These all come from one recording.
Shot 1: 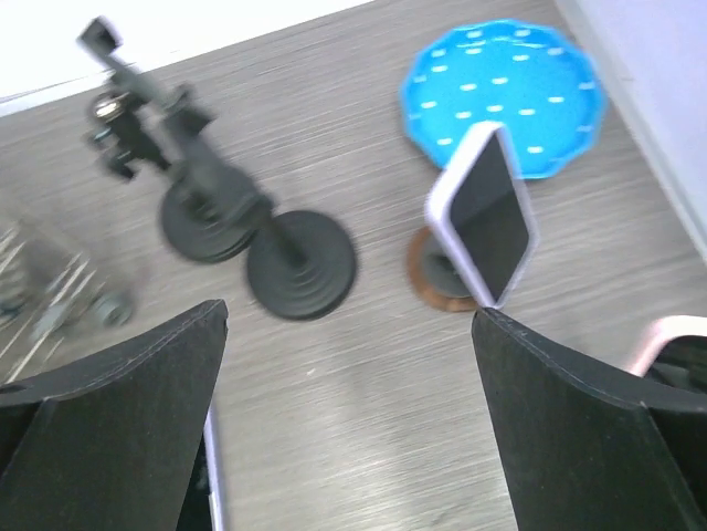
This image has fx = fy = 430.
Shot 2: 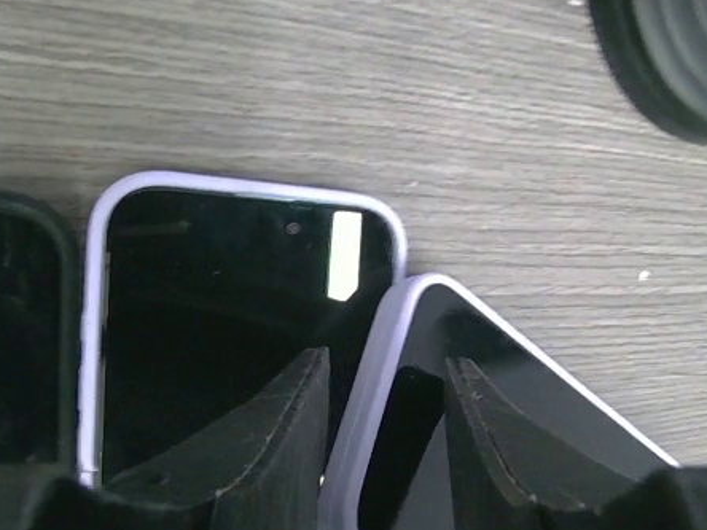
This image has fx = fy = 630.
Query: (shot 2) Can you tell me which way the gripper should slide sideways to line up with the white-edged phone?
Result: left
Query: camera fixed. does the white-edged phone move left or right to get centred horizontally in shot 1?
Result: left
